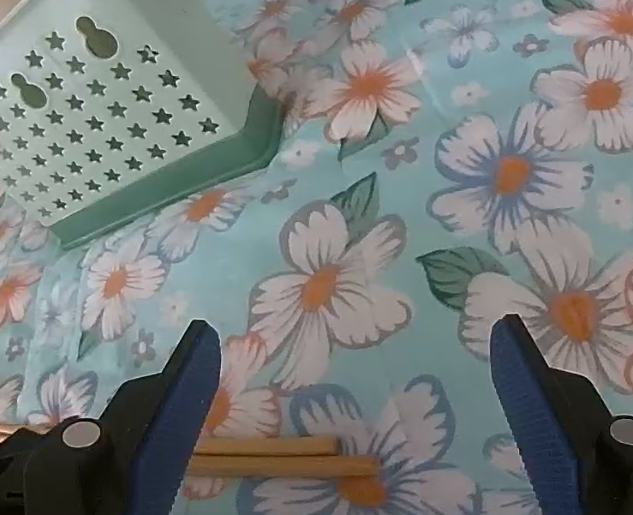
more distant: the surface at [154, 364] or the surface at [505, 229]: The surface at [154, 364]
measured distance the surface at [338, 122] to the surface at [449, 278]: 10.5 cm
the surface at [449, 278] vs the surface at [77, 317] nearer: The surface at [449, 278]
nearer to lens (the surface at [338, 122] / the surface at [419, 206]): The surface at [419, 206]
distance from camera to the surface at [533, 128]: 19.5 cm
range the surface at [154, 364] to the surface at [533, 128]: 18.8 cm
